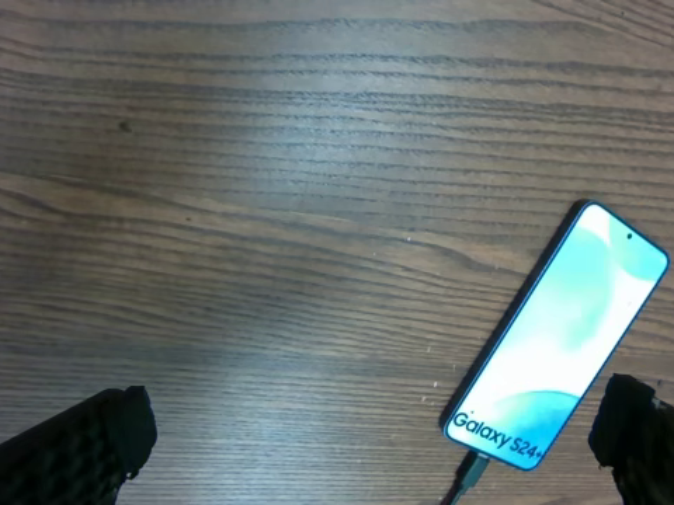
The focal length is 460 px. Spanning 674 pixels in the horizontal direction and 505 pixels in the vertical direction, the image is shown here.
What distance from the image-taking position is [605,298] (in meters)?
0.255

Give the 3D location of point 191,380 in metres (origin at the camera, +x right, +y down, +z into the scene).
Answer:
(-0.071, 0.063, 0.227)

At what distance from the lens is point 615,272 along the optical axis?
0.252 meters

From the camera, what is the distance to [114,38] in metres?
0.187

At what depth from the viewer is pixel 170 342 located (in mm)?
221

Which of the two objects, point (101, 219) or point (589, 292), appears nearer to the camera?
point (101, 219)

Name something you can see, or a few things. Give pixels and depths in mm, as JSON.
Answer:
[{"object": "phone", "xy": [560, 344], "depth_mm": 257}]

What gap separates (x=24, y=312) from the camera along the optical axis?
0.205 m

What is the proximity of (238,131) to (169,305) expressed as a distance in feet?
0.284

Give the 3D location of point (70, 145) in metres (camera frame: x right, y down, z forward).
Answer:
(-0.110, -0.044, 0.193)

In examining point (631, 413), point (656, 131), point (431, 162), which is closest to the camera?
point (631, 413)

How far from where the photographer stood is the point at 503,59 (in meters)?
0.220

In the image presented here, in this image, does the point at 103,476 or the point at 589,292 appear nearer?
the point at 103,476

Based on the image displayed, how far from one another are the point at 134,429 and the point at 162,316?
130 millimetres

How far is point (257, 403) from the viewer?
23.7 centimetres

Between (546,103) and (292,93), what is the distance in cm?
13.0

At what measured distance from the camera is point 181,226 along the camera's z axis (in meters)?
0.209

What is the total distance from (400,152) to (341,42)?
0.184ft
